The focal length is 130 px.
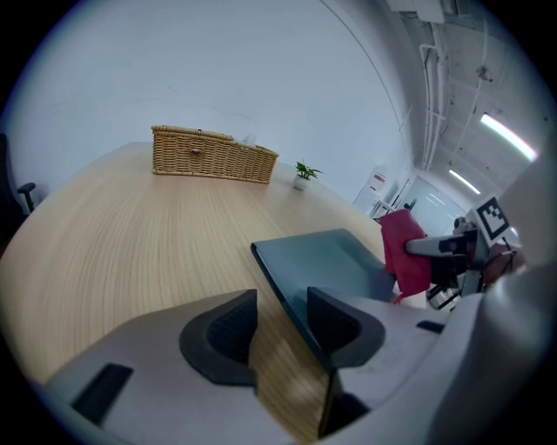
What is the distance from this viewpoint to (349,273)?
168mm

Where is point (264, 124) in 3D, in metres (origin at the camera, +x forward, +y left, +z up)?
(0.744, 0.105, 0.655)

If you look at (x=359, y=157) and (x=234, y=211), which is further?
(x=359, y=157)

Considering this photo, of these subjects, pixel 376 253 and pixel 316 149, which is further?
pixel 316 149

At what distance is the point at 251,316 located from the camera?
8.7 cm

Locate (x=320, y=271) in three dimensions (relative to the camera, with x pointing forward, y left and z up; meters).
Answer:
(0.154, -0.051, -0.061)

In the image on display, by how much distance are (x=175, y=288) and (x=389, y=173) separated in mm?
3295

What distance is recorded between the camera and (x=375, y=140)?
1397mm

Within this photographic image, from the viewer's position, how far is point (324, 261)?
0.564 ft

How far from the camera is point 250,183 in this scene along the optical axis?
337mm

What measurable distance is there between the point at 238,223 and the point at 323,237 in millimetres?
144

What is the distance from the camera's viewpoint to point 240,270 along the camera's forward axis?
0.129m

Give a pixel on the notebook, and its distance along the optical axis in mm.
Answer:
(332, 261), 178 mm

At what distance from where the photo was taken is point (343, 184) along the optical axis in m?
1.571

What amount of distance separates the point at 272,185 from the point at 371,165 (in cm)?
205.5

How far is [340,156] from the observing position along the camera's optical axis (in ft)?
4.128

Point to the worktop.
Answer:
[130, 252]

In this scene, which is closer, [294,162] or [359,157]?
[294,162]

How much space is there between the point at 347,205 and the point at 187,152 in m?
0.616
